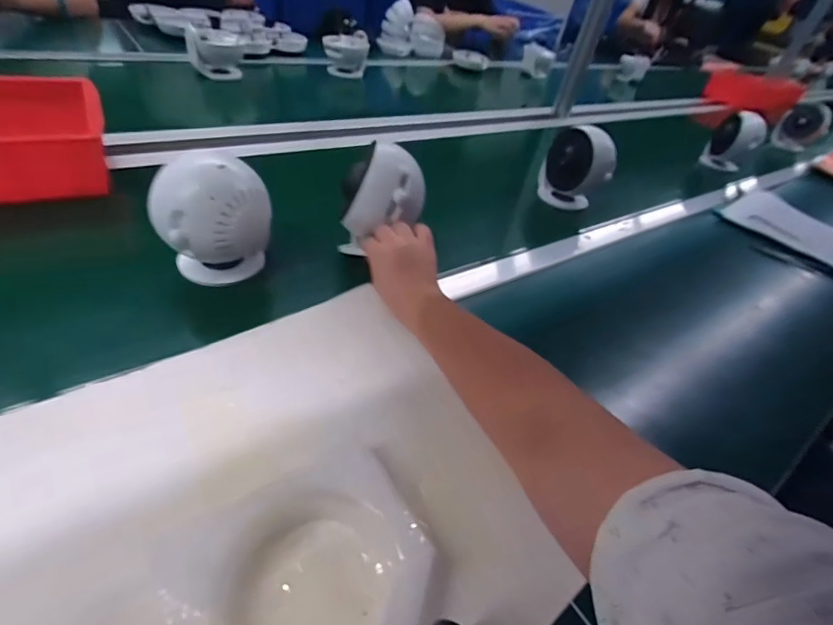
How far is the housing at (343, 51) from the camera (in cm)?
111.9
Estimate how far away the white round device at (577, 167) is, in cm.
77.0
